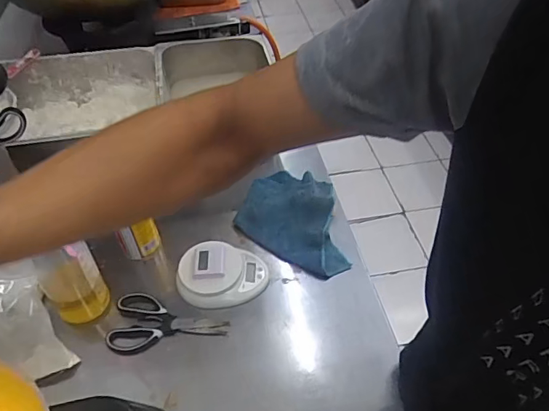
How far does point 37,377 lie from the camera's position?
671 millimetres

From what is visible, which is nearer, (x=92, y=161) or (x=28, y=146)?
(x=92, y=161)

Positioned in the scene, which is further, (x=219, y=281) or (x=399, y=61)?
(x=219, y=281)

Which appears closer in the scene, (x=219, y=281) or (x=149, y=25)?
(x=219, y=281)

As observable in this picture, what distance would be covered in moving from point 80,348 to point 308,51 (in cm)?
66.5

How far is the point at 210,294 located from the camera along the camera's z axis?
758 mm

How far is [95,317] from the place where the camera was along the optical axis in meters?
0.758

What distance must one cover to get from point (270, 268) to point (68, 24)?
83.2 cm

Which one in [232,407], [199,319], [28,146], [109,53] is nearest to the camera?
[232,407]

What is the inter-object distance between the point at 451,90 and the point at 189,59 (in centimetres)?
88.0

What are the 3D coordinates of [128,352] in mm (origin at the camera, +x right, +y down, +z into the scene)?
(-226, 227, 714)

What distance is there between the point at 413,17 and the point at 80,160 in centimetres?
23.9

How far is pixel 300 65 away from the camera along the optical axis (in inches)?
12.76

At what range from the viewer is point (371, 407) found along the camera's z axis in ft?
2.168

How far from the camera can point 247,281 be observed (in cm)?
77.8

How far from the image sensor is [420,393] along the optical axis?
56.1 centimetres

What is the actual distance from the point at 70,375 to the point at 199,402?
200 mm

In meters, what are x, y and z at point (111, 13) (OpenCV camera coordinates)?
(-0.402, -0.475, 1.142)

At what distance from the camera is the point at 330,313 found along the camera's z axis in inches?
29.90

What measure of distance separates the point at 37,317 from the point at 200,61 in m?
0.674

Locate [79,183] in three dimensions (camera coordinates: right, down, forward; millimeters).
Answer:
(-137, -15, 323)

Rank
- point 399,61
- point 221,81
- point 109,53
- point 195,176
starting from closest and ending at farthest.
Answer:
1. point 399,61
2. point 195,176
3. point 109,53
4. point 221,81

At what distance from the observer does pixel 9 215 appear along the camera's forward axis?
1.000 ft
